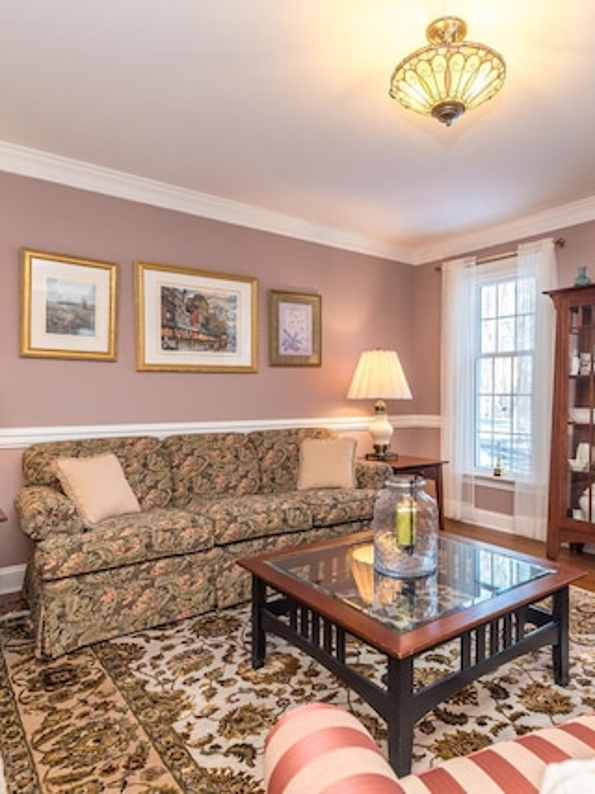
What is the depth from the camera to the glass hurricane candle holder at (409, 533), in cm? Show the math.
Opposite edges: (405, 475), (405, 579)
Actual size parallel to the image plane ≈ 39.7 cm
Apparent size = 579 - 475 = 104 px
Focal length ≈ 530 px
Distance from the camera = focal length * actual size / apparent size = 530 * 39.7 / 104 = 202.3 cm
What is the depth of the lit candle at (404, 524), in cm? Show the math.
Opposite edges: (405, 498), (405, 550)
Actual size parallel to the image plane ≈ 19.2 cm
Apparent size = 550 - 498 = 52 px
Distance from the camera = focal length * actual size / apparent size = 530 * 19.2 / 52 = 195.7 cm
